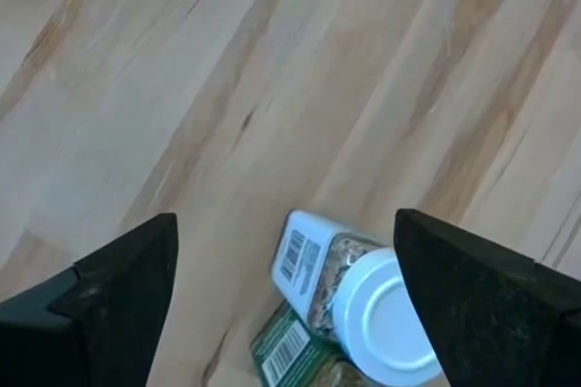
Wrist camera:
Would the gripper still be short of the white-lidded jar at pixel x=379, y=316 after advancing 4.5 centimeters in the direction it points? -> No.
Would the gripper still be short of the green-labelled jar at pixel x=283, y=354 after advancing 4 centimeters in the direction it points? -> Yes.
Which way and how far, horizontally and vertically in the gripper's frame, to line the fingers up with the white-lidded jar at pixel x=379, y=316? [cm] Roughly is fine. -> 4 centimeters to the right / 5 centimeters down.
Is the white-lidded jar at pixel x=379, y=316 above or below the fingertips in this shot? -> Below.
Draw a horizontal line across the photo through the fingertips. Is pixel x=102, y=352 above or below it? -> Below.
